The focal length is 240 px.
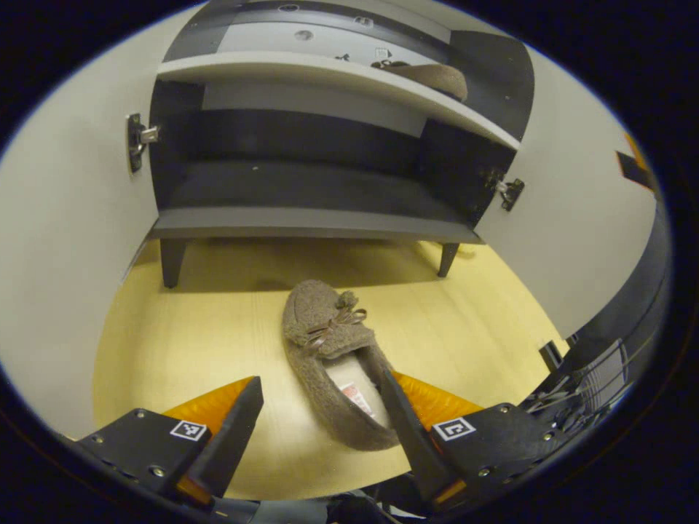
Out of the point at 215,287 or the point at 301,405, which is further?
the point at 215,287

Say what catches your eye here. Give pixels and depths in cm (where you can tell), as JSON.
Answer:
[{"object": "shelf shoe", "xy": [432, 73]}, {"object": "brown fuzzy shoe", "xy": [330, 356]}, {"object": "dark bottom shelf", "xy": [308, 189], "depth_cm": 29.2}]

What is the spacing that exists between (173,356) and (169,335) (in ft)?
0.103

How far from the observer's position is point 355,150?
43.0 centimetres

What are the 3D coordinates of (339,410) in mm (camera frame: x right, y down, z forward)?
(-3, 148, 166)

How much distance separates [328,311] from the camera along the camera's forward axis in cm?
24.0

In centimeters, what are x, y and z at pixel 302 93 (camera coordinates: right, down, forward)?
(-6.9, -34.6, 30.8)

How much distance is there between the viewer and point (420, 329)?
1.012ft

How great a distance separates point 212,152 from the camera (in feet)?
1.077

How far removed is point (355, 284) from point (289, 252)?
118mm

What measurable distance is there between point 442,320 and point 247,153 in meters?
0.471

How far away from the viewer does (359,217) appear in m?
0.265

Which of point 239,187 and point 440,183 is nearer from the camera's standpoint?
point 239,187

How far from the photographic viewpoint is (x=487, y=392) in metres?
0.249

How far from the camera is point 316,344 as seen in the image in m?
0.203

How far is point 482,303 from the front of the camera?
0.400 m

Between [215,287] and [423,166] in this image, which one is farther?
[423,166]

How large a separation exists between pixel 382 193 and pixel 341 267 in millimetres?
147
